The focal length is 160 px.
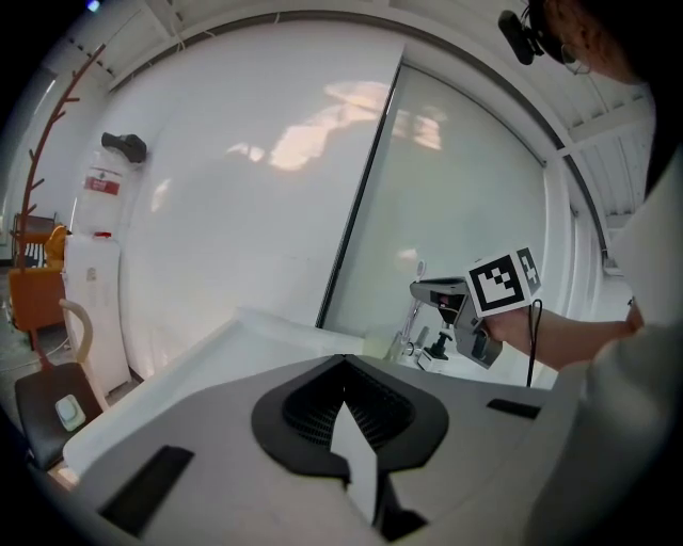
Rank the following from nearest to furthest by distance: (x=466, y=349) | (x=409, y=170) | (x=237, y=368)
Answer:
(x=466, y=349) → (x=237, y=368) → (x=409, y=170)

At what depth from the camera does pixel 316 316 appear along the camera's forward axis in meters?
0.489

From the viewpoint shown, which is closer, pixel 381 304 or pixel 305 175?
pixel 305 175

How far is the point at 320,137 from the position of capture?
0.449m

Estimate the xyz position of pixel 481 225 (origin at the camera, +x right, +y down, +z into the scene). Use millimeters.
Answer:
(717, -241, 660)

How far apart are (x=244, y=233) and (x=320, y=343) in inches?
16.66

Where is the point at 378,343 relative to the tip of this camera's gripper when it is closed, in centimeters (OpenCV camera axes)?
(9.5, 15.3, 32.4)

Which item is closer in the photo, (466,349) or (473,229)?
(466,349)

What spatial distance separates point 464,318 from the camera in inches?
6.61

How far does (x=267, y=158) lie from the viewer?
44.7cm

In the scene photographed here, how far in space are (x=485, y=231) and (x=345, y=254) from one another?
74.2 cm

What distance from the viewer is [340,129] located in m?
0.450

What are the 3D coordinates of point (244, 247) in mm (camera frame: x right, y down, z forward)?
(-310, -78, 464)

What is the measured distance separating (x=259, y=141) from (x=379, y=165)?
19.33 inches

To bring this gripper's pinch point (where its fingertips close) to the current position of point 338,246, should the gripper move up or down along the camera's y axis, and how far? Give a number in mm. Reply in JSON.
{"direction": "up", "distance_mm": 130}

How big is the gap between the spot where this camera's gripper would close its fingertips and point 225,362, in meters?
0.337

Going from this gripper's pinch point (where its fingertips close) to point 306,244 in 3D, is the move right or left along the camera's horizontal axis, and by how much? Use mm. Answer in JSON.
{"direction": "left", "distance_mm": 115}

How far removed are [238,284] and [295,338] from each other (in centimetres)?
25.4

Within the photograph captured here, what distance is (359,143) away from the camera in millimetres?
456

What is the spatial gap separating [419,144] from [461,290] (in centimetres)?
82.2

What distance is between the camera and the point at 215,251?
459 mm

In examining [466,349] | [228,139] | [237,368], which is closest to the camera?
[466,349]

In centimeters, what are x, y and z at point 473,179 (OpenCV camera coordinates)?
(69.4, -49.3, 64.5)

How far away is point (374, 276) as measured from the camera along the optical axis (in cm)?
64.9

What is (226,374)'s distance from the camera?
0.245 meters

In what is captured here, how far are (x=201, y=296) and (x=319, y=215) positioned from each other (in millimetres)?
509

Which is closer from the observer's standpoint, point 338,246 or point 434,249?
point 338,246
